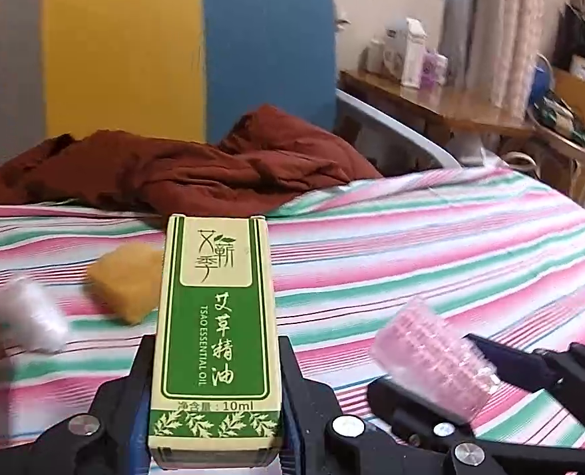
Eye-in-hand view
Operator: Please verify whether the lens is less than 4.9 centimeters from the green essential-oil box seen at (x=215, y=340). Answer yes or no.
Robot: No
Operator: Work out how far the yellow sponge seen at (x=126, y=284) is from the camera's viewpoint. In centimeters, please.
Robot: The distance between the lens and the yellow sponge seen at (x=126, y=284) is 28.3 centimeters.
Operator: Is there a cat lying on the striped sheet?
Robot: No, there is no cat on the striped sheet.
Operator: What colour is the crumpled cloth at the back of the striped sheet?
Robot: The crumpled cloth is reddish brown.
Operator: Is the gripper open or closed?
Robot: Partly open, around a box
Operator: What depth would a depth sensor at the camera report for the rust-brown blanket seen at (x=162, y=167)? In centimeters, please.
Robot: The camera sees the rust-brown blanket seen at (x=162, y=167) at a depth of 40.4 centimeters.
